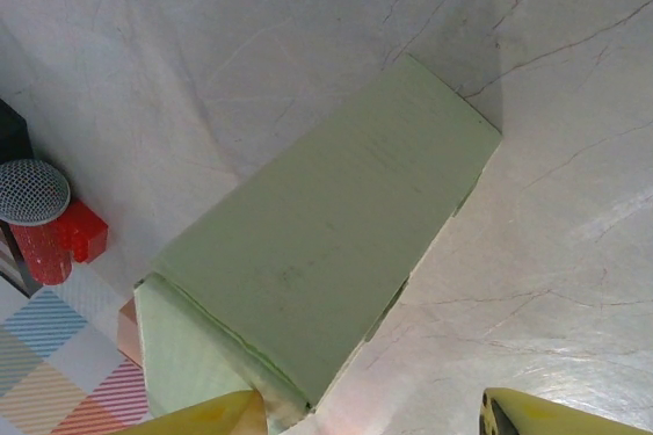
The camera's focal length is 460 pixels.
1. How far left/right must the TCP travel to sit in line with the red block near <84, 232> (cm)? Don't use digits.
Left: twenty-three centimetres.
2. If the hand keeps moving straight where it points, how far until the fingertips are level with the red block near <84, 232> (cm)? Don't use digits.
Twenty-six centimetres.
